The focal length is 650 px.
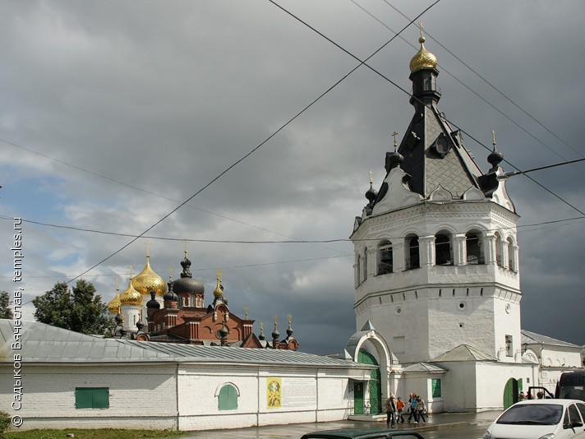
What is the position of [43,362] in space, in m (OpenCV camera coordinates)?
(-7.22, 4.13, 18.70)

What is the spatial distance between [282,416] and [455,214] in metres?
15.0

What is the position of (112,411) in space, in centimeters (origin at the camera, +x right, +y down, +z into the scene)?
(-526, 562, 1893)

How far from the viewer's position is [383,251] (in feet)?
115

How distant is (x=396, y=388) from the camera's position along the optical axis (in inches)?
1126

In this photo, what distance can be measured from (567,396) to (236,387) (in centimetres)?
1032

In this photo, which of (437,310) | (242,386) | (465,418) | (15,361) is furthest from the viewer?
(437,310)

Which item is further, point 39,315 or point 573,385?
point 39,315

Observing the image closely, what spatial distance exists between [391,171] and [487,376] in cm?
1181

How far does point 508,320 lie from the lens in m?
32.9

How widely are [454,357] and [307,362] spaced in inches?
382

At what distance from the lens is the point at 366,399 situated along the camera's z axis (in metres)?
26.7

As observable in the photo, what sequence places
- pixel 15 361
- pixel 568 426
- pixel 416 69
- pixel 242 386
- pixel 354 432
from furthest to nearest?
pixel 416 69 → pixel 242 386 → pixel 15 361 → pixel 568 426 → pixel 354 432

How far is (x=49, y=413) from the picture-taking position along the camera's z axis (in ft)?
61.1

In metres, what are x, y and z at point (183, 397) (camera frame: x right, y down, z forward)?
(-3.28, 5.36, 19.48)

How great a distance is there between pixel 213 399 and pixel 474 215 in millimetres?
17852

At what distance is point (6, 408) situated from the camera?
726 inches

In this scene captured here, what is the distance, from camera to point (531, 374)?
109 feet

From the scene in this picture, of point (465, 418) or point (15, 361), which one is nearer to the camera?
point (15, 361)

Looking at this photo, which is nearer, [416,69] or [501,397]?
[501,397]

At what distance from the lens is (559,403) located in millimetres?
12550

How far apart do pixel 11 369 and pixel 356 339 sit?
13979 mm

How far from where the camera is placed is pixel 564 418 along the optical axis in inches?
475
